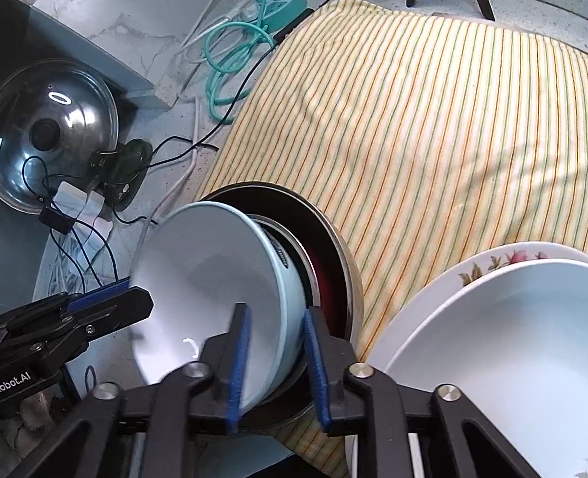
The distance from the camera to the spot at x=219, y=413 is 6.2 cm.
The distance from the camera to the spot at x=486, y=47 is 17.8 cm.
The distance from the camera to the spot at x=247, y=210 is 16.4 cm.
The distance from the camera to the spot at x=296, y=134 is 24.6 cm.
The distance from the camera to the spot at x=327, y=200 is 21.8 cm.
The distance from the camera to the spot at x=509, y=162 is 15.5 cm.
